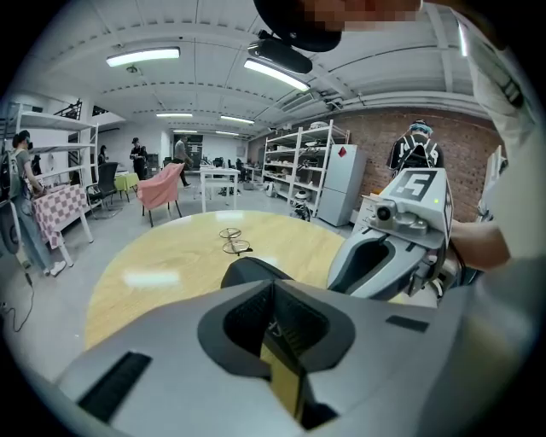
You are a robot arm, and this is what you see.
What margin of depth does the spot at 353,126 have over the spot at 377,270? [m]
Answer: 2.06 m
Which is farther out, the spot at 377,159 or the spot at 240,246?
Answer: the spot at 377,159
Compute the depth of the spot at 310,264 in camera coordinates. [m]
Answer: 0.27 m
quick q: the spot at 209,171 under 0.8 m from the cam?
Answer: no
